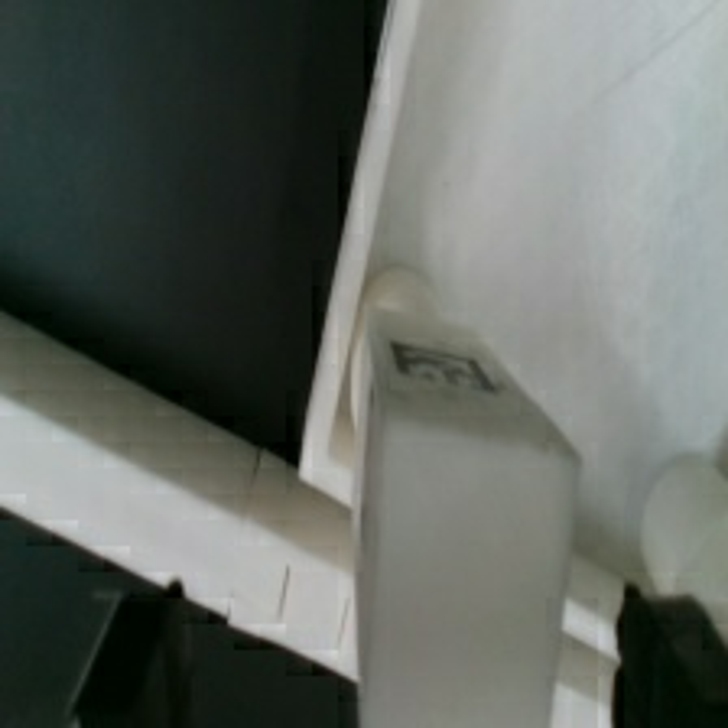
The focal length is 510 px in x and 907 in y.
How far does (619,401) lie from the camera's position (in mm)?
185

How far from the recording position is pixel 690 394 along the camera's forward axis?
0.185 metres

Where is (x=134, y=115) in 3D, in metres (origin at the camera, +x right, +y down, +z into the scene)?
(-0.074, -0.043, 0.163)

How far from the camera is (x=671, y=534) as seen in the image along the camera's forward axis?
17.8 cm

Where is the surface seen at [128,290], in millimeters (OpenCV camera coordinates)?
(-81, -13, 173)

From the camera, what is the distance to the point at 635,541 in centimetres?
19.5

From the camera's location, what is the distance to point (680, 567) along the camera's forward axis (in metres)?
0.171

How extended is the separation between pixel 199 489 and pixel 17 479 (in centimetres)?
5.1

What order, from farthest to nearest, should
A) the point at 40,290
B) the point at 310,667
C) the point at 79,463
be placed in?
the point at 310,667 → the point at 40,290 → the point at 79,463

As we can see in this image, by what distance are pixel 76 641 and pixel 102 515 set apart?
0.062 metres

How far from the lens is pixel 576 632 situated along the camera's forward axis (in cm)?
16.8

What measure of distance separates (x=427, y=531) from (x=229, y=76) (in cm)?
11.9

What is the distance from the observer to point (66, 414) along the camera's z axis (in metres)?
0.154

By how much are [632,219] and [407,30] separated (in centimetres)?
8.8

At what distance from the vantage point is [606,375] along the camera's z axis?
0.183 m

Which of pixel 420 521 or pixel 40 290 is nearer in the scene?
pixel 420 521

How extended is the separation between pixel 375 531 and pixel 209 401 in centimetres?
11.8

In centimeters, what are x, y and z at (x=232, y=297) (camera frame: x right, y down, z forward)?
(-4.7, -1.2, 17.5)

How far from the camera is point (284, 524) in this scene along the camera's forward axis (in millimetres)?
164

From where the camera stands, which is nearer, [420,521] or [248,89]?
[420,521]

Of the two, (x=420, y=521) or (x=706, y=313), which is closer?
(x=420, y=521)

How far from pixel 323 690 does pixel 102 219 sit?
127 millimetres

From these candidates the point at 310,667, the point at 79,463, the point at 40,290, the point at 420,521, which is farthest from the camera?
the point at 310,667
